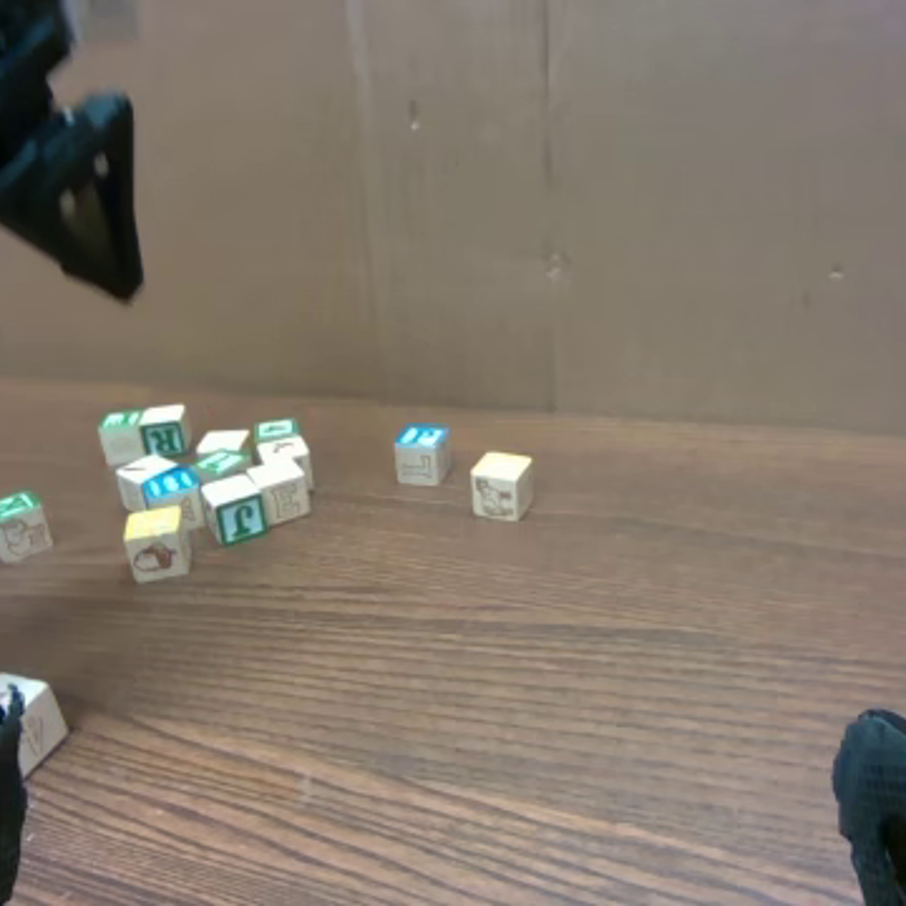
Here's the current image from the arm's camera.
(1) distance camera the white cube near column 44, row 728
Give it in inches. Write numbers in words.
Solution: fourteen inches
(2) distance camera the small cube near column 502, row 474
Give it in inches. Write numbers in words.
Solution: nineteen inches
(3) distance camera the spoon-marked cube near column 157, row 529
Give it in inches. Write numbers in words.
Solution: eighteen inches
